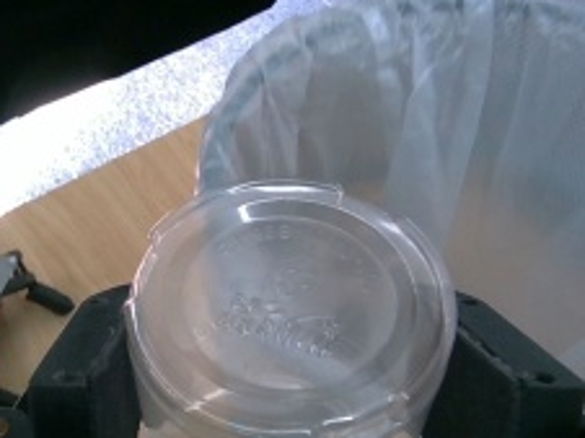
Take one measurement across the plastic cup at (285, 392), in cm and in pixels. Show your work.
True span ≈ 4.4 cm
Opposite edges: (141, 392), (433, 392)
Span in pixels = 433 − 141 = 292 px
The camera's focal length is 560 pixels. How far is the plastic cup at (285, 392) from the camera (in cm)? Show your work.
Depth = focal length × true span ÷ span in pixels = 560 × 4.4 ÷ 292 = 8.4 cm
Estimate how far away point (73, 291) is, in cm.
53.7
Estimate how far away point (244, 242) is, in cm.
9.6
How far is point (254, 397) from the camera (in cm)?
8.1
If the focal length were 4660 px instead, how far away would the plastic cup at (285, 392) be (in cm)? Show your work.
Depth = focal length × true span ÷ span in pixels = 4660 × 4.4 ÷ 292 = 70.2 cm
